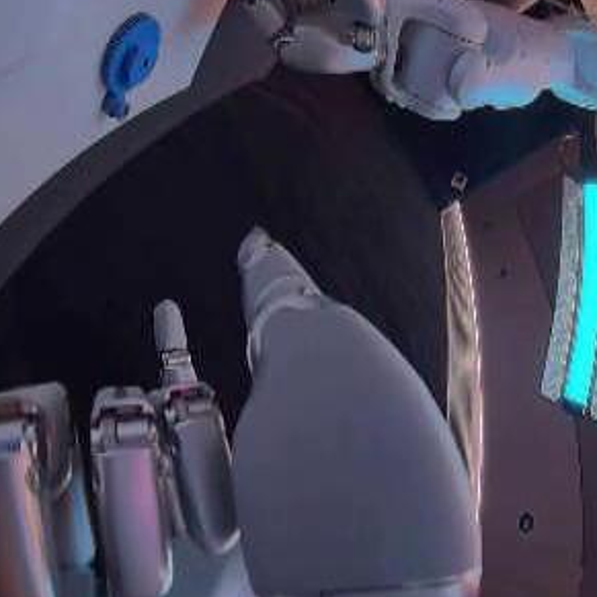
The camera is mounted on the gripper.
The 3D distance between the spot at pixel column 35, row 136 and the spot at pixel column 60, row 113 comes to 0.024 m.
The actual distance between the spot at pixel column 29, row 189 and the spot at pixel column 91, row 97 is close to 0.081 m.
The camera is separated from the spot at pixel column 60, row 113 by 0.148 m.
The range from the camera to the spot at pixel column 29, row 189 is 0.155 m.
